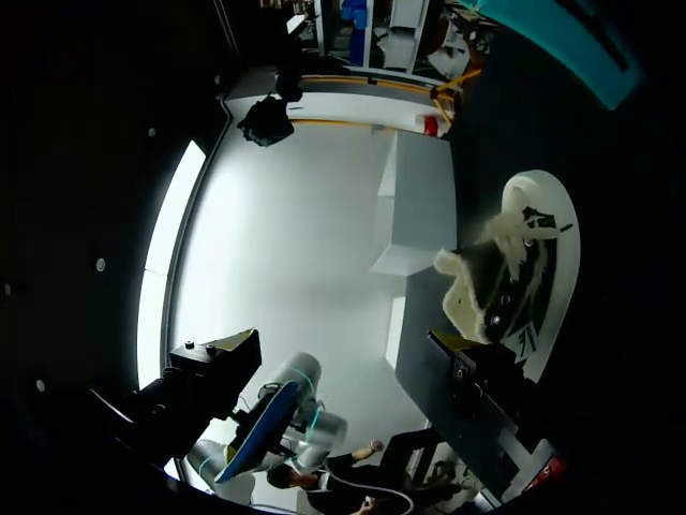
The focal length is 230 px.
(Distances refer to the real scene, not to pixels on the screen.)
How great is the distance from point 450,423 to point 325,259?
1.47m

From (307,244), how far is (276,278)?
0.35 metres

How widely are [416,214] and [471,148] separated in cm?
18.2

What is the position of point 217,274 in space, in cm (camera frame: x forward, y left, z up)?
(165.2, 104.7, -15.7)

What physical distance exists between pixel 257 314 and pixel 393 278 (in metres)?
1.07

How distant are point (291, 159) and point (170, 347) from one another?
2065 millimetres

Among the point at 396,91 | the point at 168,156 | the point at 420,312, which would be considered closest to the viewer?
the point at 420,312

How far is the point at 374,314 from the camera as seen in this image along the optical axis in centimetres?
161.4

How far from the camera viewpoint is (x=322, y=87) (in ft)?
5.79

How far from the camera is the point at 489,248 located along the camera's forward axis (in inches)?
6.54

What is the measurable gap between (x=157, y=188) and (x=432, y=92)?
2542mm

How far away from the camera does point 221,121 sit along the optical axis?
203.8cm

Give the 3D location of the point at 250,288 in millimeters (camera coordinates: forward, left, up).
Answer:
(1637, 728, -255)

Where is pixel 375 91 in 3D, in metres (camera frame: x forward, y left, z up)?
(1.752, -0.301, 1.569)

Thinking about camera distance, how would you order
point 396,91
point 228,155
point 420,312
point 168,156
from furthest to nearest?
point 228,155 → point 396,91 → point 168,156 → point 420,312

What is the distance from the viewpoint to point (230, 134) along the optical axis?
1993mm

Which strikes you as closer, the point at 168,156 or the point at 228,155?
the point at 168,156

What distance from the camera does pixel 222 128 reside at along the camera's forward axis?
6.648 feet

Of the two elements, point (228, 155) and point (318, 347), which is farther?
point (228, 155)

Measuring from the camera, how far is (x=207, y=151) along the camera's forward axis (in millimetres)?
1871

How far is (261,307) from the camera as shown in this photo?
1.61 meters

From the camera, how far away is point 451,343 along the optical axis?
0.09 meters

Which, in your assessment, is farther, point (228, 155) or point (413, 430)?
point (228, 155)
